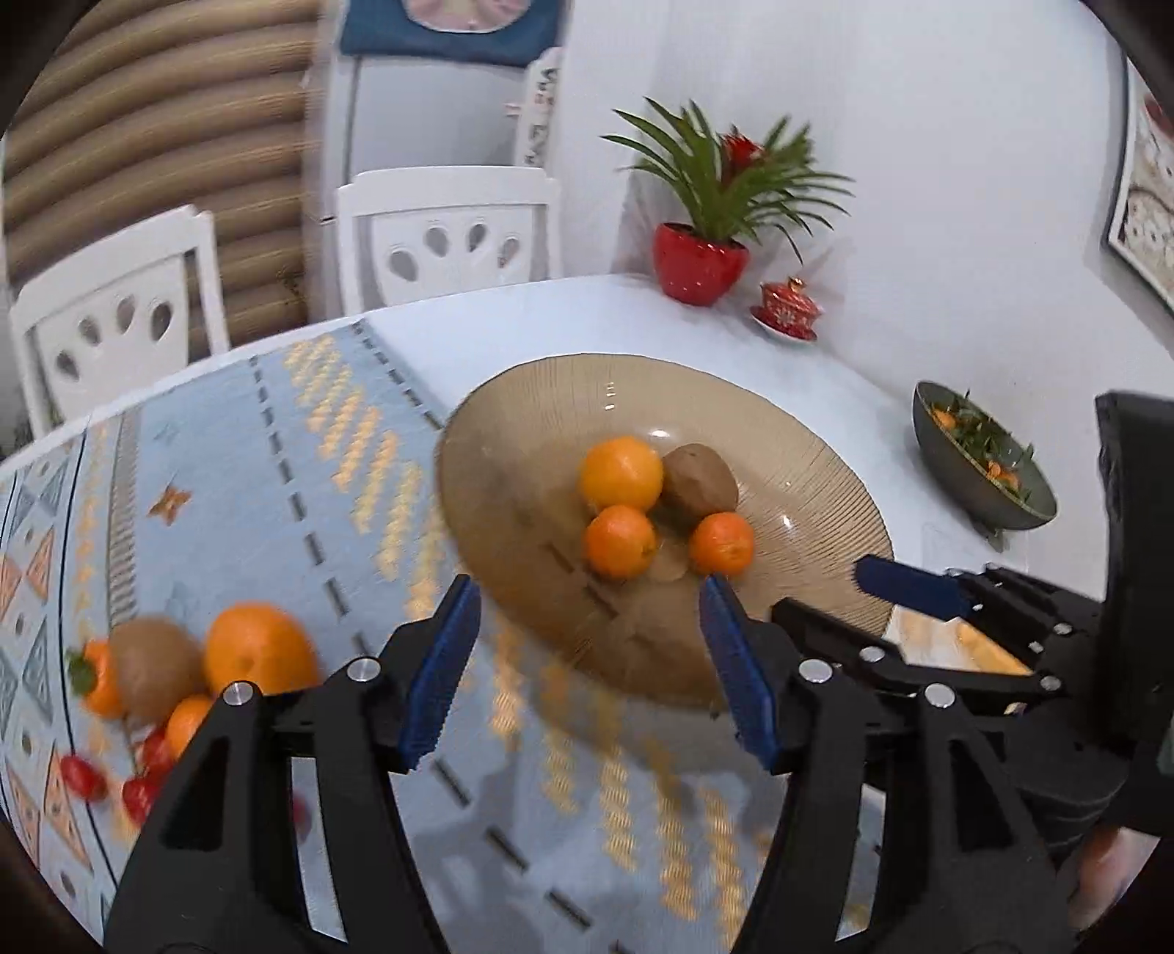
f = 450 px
[request] How wide is the orange seen at (621,538) where the fingers would close on it in centimeters? Return JSON.
[reply] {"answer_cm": 4.1}
[request] Say which is more distant from the camera: the kiwi seen at (698,481) or the orange seen at (621,538). Return JSON.
[reply] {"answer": "kiwi"}
[request] How far is the plant seen at (735,187) from where the picture was taken in centimeters? Return JSON.
[reply] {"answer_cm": 52.6}
